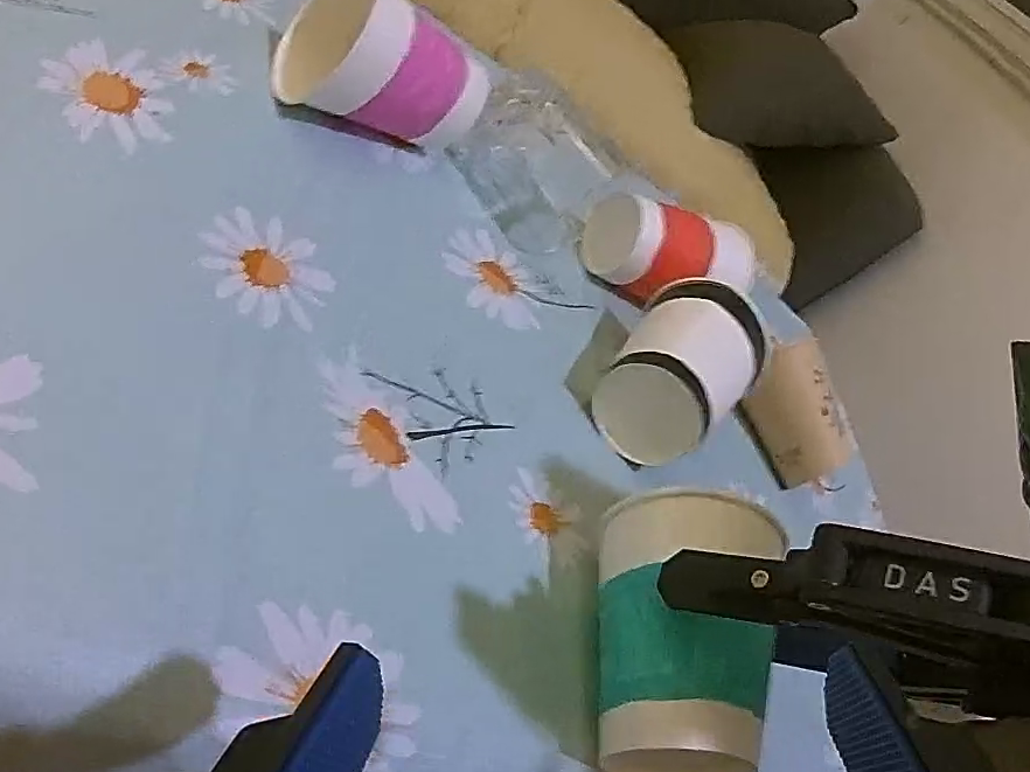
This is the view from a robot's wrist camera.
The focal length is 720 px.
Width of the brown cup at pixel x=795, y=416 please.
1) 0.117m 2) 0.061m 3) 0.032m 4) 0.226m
2) 0.061m
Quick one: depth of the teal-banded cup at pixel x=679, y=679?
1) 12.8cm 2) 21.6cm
2) 21.6cm
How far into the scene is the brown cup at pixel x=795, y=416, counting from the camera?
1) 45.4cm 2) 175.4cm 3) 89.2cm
1) 45.4cm
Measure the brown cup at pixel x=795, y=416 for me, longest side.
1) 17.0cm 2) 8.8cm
2) 8.8cm
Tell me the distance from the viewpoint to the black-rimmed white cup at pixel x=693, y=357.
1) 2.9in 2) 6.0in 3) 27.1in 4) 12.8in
4) 12.8in
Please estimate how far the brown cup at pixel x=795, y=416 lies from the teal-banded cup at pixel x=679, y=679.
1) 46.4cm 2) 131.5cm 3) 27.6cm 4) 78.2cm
3) 27.6cm
